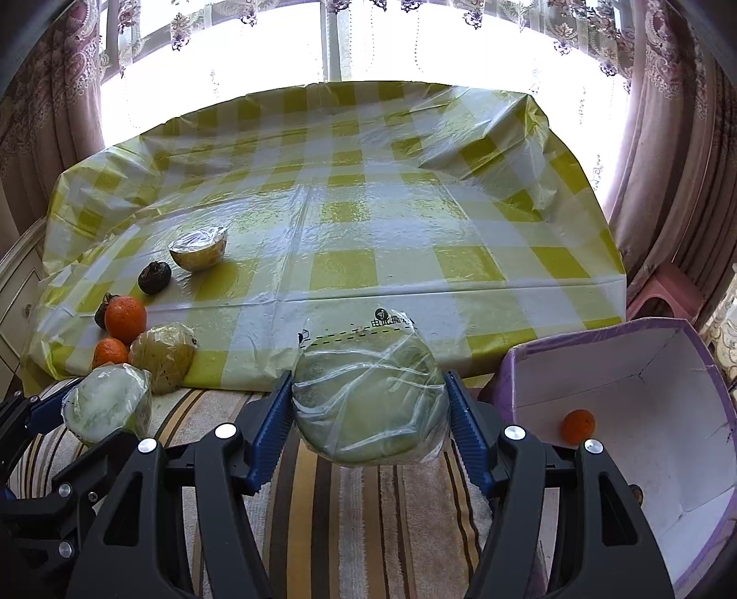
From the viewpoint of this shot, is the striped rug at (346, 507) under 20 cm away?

yes

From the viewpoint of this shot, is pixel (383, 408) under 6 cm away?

no

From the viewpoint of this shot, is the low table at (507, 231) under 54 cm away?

yes

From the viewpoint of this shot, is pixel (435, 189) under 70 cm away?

yes

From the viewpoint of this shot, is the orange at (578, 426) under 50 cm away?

yes

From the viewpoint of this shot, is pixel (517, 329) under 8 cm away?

no

